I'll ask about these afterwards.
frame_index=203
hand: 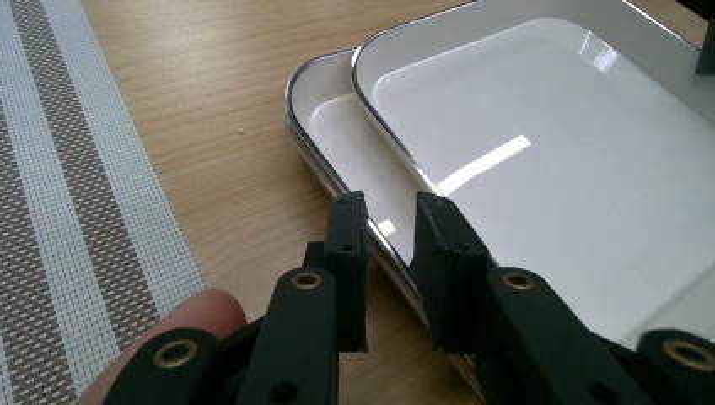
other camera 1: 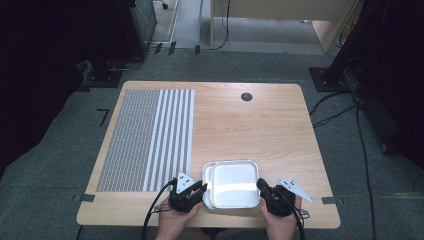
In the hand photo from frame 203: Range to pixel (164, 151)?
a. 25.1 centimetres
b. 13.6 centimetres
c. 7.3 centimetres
b.
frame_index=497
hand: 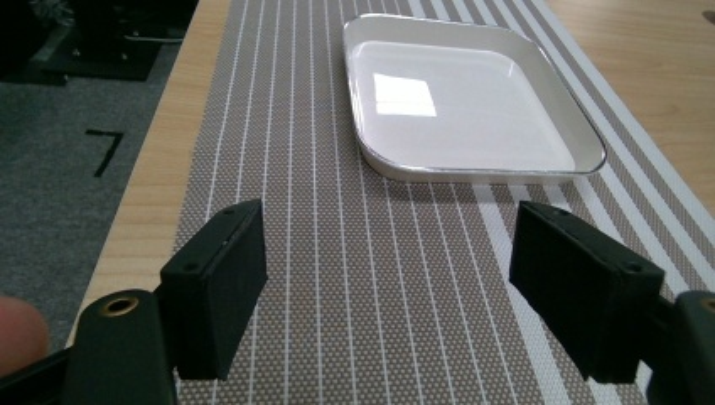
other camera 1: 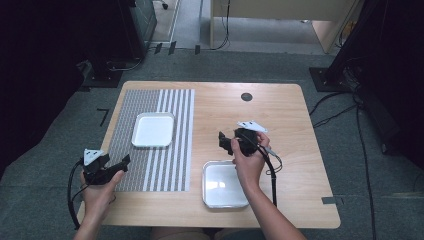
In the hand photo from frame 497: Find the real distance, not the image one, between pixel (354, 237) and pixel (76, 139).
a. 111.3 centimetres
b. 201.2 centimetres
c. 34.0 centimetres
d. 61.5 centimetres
a.
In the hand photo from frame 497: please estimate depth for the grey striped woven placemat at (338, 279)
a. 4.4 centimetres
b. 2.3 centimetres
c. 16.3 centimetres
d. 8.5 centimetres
c.
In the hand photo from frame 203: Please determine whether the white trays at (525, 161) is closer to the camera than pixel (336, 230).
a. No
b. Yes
a.
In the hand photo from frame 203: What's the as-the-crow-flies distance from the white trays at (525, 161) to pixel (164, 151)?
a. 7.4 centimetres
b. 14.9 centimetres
b.
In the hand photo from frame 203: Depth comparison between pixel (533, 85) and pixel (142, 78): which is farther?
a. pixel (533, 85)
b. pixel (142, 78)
a.
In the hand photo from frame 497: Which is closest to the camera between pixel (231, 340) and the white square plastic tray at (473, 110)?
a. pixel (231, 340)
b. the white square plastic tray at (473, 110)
a.
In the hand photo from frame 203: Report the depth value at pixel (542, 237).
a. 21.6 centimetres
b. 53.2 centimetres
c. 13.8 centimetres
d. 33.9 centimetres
c.
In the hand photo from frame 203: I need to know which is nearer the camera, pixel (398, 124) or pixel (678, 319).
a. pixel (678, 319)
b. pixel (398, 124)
a.
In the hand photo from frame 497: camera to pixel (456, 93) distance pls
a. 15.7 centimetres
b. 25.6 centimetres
b.
